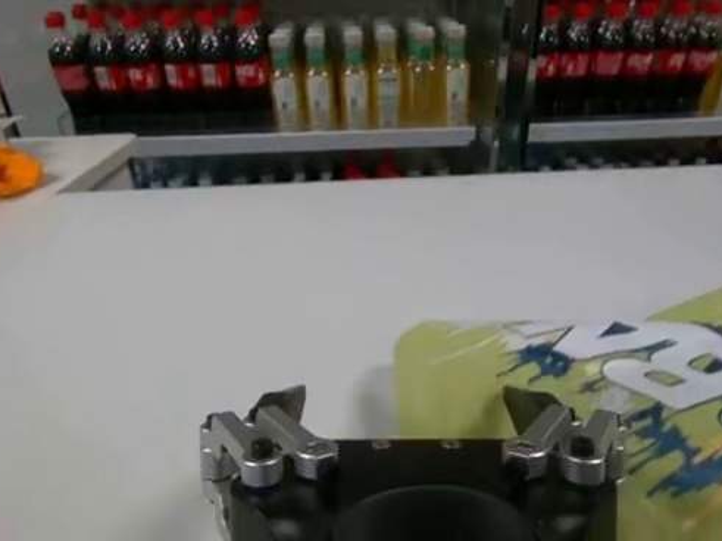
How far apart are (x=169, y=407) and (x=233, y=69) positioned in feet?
2.884

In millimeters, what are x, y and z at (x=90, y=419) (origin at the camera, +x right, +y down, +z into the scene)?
(-149, 82, 269)

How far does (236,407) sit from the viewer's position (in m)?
0.274

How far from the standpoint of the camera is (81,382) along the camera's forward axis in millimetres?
295

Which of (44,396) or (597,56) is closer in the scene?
(44,396)

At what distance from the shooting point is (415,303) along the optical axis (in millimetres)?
358

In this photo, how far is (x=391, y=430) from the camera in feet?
0.841

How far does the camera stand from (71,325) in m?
0.346

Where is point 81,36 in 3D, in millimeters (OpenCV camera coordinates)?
(-546, -458, 966)

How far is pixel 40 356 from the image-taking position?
318 millimetres

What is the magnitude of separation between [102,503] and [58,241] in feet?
1.045

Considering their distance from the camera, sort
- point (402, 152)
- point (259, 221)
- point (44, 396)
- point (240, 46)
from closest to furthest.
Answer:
point (44, 396) → point (259, 221) → point (240, 46) → point (402, 152)

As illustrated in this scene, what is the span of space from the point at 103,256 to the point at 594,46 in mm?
1029

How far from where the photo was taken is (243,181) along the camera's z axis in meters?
1.248

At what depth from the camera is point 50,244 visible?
0.457 metres

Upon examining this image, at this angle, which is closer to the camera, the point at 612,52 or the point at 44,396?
the point at 44,396

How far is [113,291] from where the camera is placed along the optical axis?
38.3 cm

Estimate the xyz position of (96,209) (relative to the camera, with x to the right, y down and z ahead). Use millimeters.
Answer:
(-282, -65, 524)

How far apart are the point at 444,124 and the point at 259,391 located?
896 millimetres

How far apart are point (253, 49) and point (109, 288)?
0.744m

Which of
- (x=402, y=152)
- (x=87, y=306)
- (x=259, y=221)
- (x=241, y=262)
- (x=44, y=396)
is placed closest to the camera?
(x=44, y=396)

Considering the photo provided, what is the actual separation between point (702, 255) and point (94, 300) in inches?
19.62
